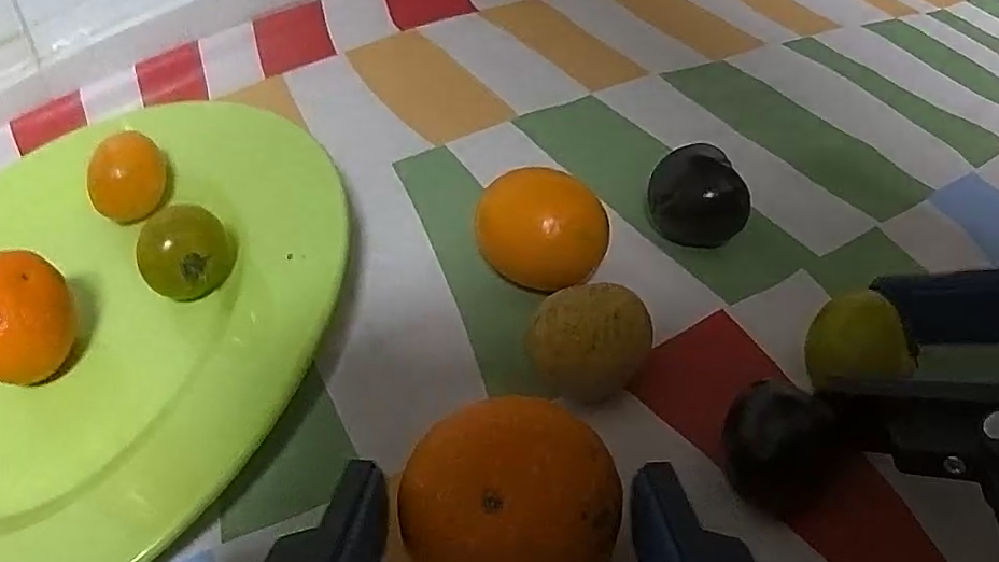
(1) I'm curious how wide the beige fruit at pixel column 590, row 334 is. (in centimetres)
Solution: Roughly 2.8 cm
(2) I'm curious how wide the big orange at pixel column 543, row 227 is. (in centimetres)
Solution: Roughly 3.5 cm
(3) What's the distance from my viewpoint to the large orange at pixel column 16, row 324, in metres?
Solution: Roughly 0.142 m
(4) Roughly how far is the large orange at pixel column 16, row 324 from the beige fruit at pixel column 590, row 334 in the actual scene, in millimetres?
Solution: Roughly 150 mm
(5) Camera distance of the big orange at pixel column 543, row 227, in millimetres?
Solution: Roughly 163 mm
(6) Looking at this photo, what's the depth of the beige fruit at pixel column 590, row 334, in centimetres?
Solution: Roughly 14.3 cm
